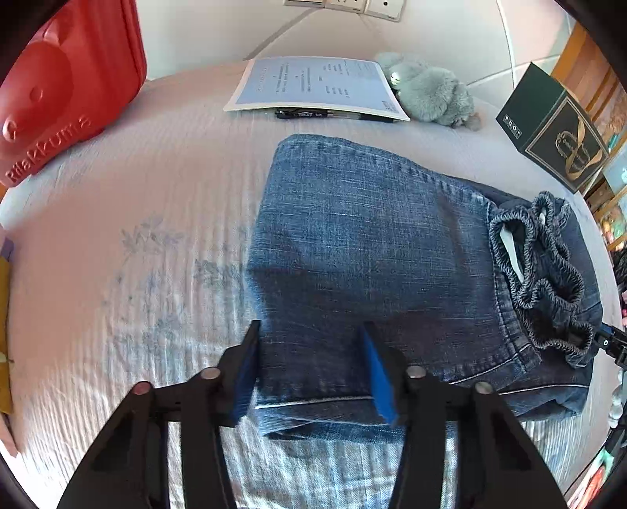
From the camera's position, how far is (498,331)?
113mm

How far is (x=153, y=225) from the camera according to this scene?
15.1cm

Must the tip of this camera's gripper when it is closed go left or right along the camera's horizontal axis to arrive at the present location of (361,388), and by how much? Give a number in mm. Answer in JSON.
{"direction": "right", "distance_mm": 22}

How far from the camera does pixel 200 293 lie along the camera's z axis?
0.448ft

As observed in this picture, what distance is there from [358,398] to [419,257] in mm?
83

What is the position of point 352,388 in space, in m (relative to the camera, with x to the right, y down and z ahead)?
(0.018, 0.053, 0.093)

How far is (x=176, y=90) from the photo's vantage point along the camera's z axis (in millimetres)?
230

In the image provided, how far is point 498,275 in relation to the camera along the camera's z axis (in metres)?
0.133

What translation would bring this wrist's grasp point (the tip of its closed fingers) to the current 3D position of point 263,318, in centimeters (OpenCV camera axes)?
(-2.1, -1.1, -2.6)

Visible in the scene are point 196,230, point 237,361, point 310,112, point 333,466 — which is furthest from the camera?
point 310,112

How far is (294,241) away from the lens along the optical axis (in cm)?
12.4

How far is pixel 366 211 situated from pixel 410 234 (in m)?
0.029

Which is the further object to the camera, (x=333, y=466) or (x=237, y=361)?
(x=333, y=466)

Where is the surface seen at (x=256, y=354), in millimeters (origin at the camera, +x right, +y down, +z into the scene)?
(-22, 36, 93)

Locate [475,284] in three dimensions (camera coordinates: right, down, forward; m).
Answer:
(0.103, 0.012, 0.126)

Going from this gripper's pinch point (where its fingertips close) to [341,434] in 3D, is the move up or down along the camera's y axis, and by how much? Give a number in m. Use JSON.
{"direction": "down", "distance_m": 0.047}

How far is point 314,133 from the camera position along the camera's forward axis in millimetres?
203

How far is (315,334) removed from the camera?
0.104m

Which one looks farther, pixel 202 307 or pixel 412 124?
pixel 412 124

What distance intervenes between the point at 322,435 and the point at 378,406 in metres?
0.041

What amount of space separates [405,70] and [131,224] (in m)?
0.345

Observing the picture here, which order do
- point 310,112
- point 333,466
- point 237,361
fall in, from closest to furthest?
point 237,361, point 333,466, point 310,112

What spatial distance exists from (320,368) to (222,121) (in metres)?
0.234

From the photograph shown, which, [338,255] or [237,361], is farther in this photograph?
[338,255]

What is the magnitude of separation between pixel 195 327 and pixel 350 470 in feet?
0.412

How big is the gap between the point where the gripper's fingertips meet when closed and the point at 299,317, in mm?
27

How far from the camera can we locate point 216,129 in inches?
7.72
